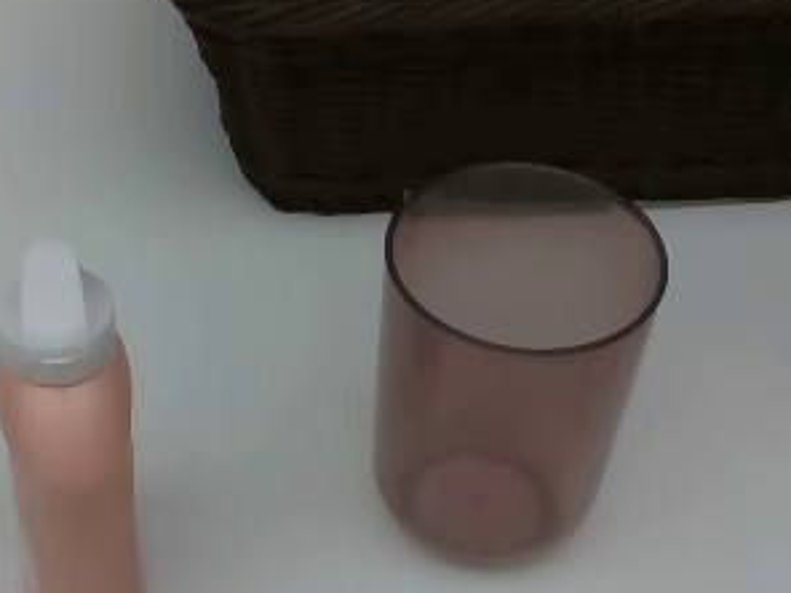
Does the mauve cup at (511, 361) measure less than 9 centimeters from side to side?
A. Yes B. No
A
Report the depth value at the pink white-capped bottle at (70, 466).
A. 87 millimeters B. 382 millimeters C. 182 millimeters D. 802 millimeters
B
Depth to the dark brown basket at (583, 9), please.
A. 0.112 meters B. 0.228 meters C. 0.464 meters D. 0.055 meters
C
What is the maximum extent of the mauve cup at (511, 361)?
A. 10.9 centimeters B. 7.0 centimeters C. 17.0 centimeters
A
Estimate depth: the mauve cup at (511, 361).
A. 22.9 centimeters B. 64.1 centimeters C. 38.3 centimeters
C
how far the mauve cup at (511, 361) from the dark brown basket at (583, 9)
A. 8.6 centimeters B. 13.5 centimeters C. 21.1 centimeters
B
